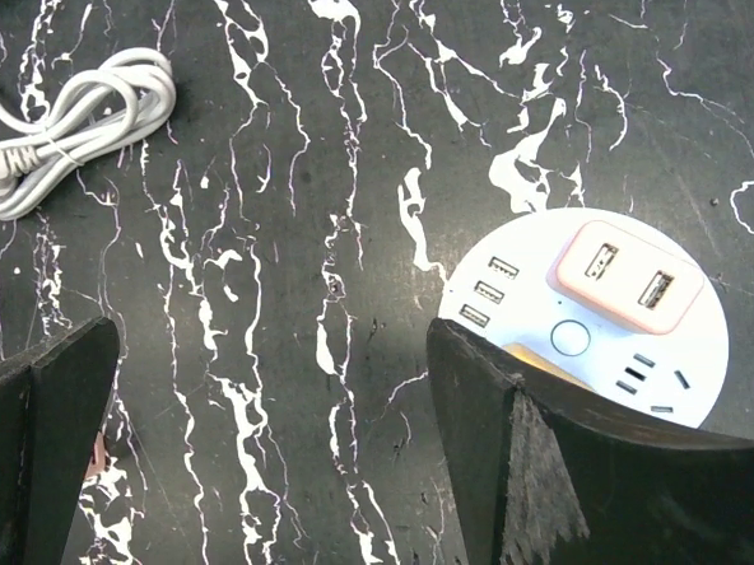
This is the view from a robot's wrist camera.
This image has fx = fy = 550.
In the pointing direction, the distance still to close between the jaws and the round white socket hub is 0.8 in.
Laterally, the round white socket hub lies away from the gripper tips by 5.8 in to the right.
